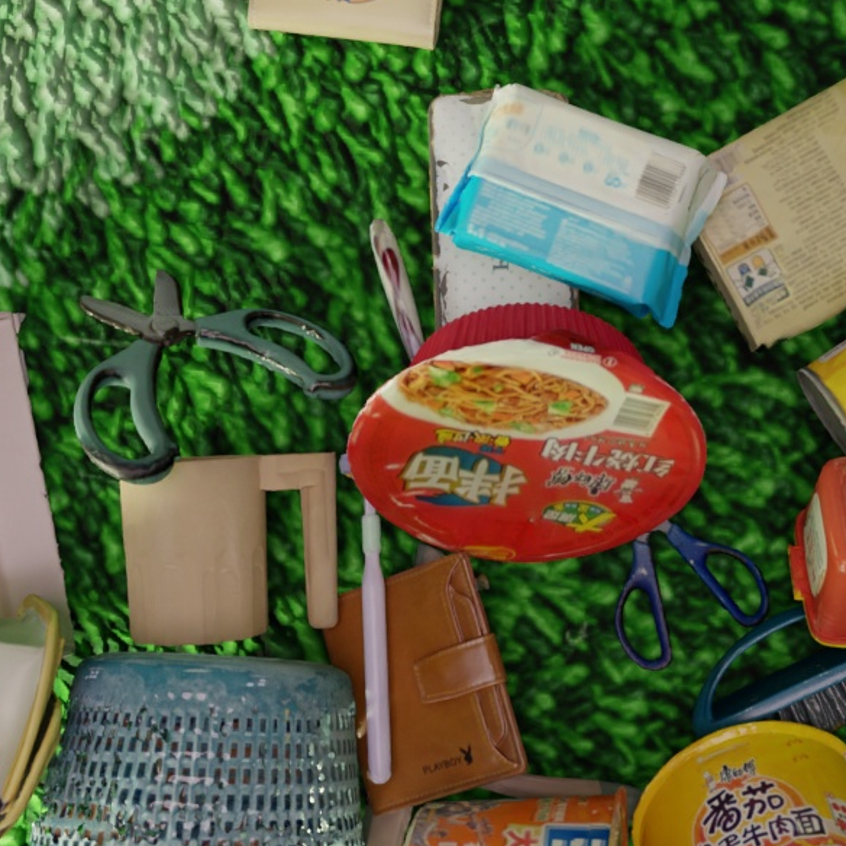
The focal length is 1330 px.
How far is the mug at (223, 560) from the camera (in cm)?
77.3
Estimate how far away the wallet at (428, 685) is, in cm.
76.9
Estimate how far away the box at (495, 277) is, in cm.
78.0
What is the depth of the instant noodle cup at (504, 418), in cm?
73.0
